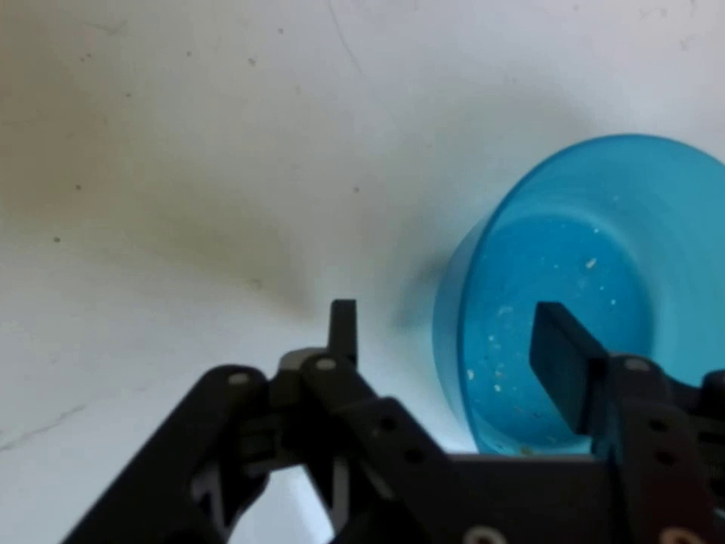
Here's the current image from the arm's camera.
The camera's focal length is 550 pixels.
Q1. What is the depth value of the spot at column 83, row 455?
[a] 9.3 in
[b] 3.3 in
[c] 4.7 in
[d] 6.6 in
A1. d

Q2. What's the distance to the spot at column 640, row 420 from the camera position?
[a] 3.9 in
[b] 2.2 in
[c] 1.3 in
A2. a

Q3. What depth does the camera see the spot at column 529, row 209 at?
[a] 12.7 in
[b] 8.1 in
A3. b

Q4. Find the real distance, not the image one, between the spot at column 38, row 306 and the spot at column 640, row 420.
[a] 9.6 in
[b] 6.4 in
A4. b

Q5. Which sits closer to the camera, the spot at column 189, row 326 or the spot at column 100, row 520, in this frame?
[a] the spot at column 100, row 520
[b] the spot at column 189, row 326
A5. a

